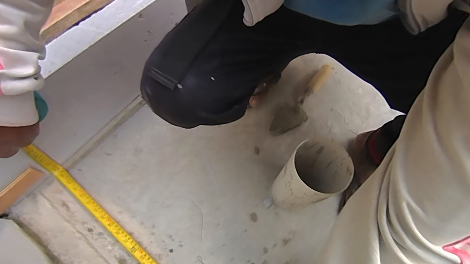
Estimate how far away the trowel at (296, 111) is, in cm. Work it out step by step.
Edges: (269, 131), (331, 71)
Real span: about 24.2 cm
Apparent span = sqrt((331 - 269)^2 + (131 - 71)^2) = 86 px
Focal length: about 230 px
Depth = focal length * real span / apparent span = 230 * 24.2 / 86 = 64.7 cm
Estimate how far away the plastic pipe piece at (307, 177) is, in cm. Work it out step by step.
Edges: (275, 178), (352, 178)
Real span: about 15.0 cm
Apparent span = 352 - 275 = 77 px
Depth = focal length * real span / apparent span = 230 * 15.0 / 77 = 44.8 cm
